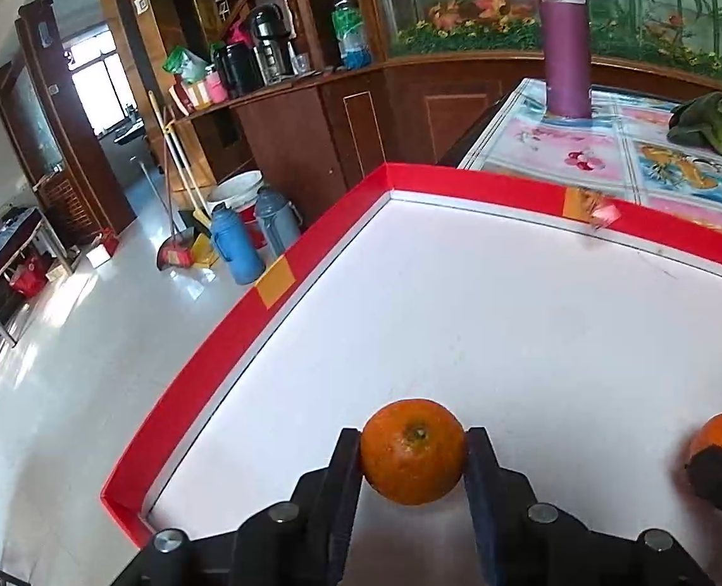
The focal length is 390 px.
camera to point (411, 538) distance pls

It's roughly 4.3 in from the lens.

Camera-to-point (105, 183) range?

Approximately 108.2 in.

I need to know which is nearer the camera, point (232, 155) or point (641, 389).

That would be point (641, 389).

